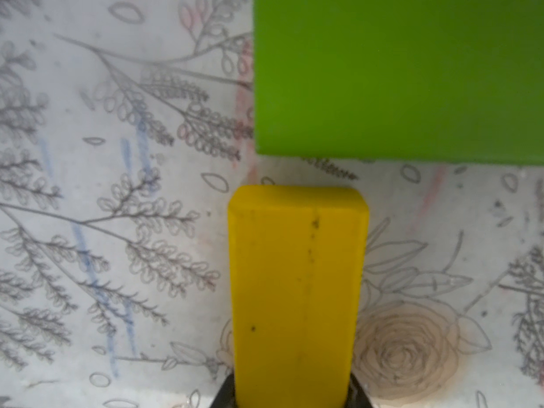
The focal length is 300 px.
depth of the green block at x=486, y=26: 5.0 cm.
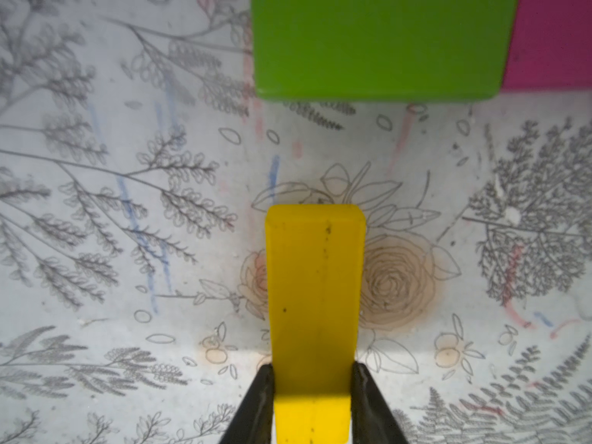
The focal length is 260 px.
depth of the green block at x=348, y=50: 6.1 cm.
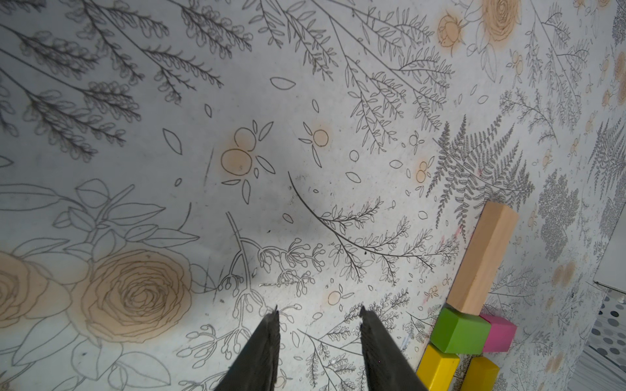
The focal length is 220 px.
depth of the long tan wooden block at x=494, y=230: 17.4 cm.
